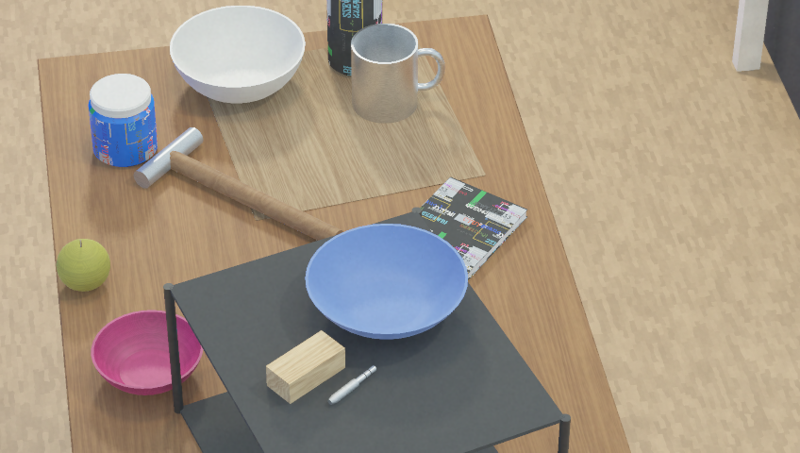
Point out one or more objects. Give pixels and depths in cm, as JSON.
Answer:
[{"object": "mug", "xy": [388, 73], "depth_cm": 312.5}]

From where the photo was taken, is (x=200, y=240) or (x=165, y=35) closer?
(x=200, y=240)

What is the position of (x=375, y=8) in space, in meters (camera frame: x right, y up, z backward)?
(-0.033, 0.292, -3.188)

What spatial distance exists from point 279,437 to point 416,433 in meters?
0.14

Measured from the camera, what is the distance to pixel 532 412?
8.226 ft

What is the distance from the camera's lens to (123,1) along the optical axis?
15.683 ft

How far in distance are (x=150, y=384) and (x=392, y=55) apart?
64.5 cm

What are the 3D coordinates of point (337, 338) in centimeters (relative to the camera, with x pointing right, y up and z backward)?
(-6.8, -12.2, -259.1)

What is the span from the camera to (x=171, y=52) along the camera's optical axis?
319.2 cm

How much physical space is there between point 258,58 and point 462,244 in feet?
1.55

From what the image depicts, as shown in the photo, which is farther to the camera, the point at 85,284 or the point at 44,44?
the point at 44,44

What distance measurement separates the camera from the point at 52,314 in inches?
161.35

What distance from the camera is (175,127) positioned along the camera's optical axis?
3174 mm

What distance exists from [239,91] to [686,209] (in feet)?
4.54

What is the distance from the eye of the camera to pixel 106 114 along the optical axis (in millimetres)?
3056

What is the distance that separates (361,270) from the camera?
8.720ft

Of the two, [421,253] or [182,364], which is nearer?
[421,253]

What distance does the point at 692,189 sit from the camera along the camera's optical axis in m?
4.35
